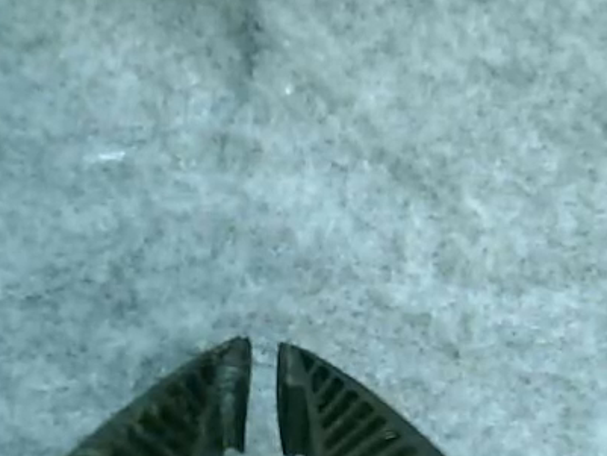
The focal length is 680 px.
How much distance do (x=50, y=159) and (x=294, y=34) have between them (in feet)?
0.180

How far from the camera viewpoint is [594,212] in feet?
0.466

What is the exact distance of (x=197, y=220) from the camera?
134mm

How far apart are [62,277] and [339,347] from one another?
55mm

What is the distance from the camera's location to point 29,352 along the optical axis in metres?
0.129

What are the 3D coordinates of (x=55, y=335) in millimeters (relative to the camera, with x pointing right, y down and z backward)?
(-47, 20, -129)

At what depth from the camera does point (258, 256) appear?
13.4 centimetres

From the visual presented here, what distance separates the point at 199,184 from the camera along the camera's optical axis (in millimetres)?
135

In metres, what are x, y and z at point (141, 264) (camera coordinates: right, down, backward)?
(-0.031, 0.007, -0.132)

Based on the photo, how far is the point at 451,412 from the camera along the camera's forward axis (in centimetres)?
13.5

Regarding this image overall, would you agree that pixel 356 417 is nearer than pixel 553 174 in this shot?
Yes

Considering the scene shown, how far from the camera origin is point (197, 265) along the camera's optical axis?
133 millimetres

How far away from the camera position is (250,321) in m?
0.133

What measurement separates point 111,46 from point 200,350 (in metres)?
0.063

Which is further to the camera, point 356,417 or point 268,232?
point 268,232

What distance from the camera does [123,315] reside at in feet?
0.429

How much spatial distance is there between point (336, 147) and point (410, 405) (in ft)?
0.175

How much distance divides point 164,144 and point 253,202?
0.021 m

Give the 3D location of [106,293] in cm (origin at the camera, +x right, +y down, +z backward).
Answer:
(-3.8, 1.2, -13.1)

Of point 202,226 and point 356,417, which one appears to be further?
point 202,226

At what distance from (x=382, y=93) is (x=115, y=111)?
5.4 centimetres
